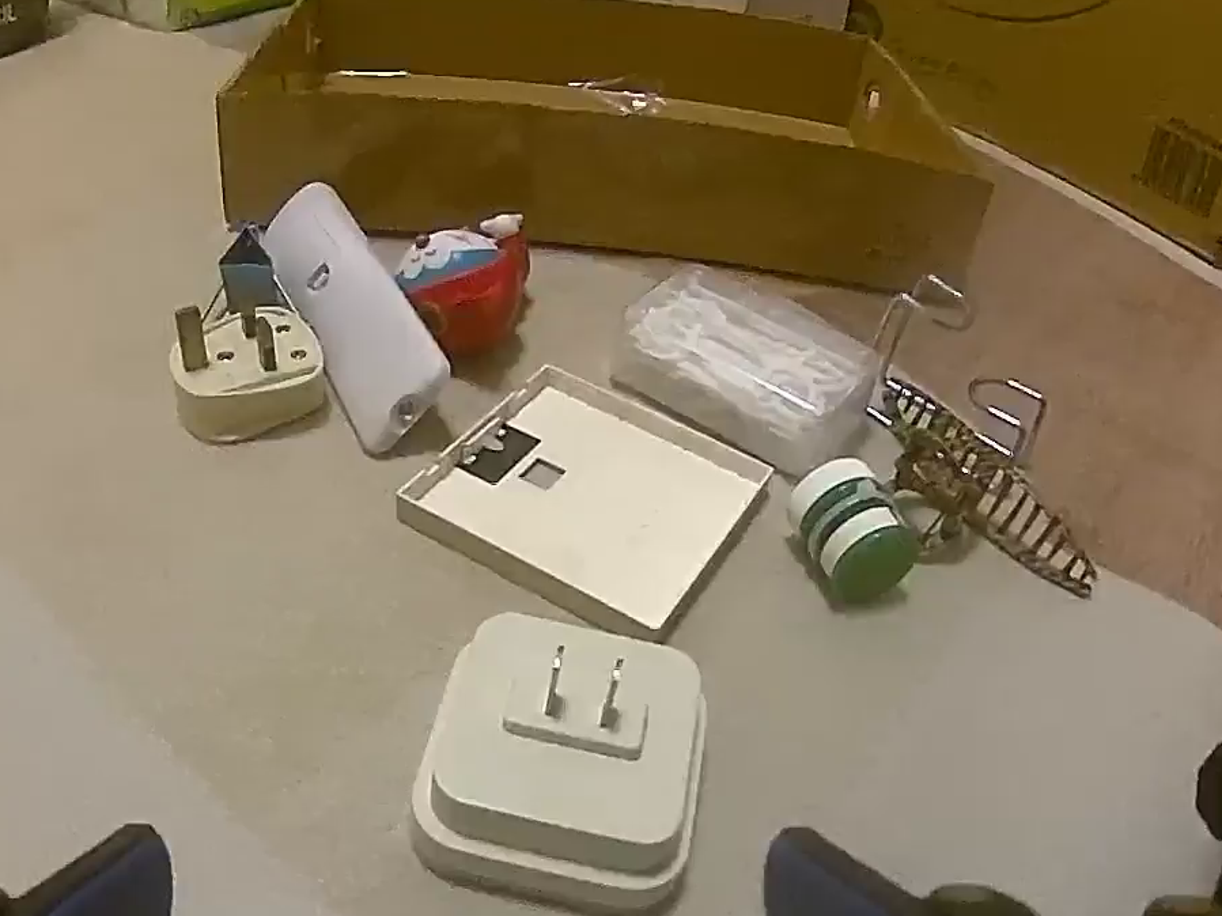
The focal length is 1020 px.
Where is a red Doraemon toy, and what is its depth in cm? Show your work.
Location: (464, 279)
Endpoints: (452, 228), (490, 349)
Apparent size = √((490 − 452)² + (349 − 228)²) = 127 px
Actual size ≈ 4.5 cm
Depth = focal length × actual size / apparent size = 1020 × 4.5 / 127 = 36.1 cm
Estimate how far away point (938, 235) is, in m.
0.396
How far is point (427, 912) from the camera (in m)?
0.222
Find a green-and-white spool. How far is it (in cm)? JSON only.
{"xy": [848, 525], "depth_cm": 28.1}
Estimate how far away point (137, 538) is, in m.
0.295
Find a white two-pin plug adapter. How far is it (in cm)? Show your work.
Location: (243, 371)
Endpoints: (172, 375), (324, 373)
Apparent size = √((324 − 172)² + (375 − 373)²) = 152 px
Actual size ≈ 5.1 cm
Depth = focal length × actual size / apparent size = 1020 × 5.1 / 152 = 34.2 cm
